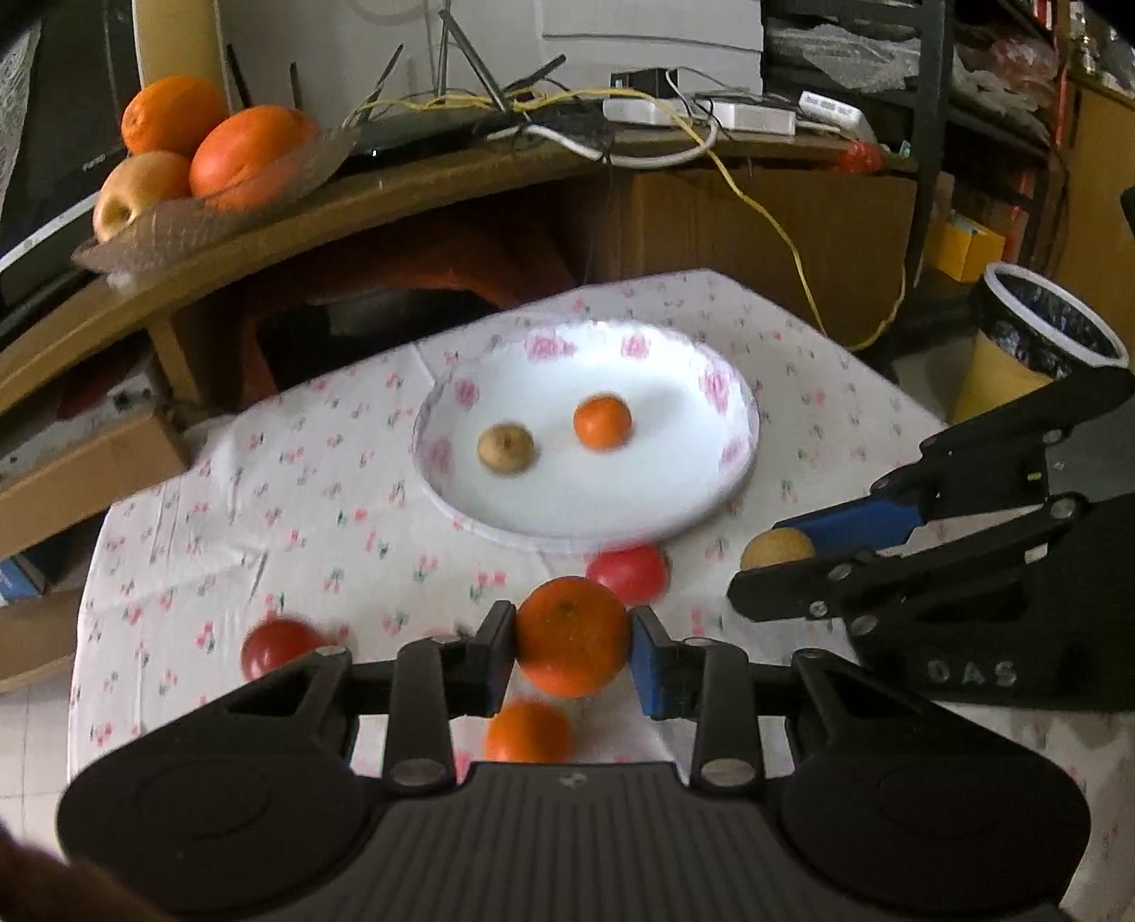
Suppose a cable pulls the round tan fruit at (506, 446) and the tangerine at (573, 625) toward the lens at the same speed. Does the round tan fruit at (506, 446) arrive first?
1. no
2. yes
1.
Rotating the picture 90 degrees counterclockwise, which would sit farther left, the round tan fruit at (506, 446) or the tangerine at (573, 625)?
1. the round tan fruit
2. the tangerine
1.
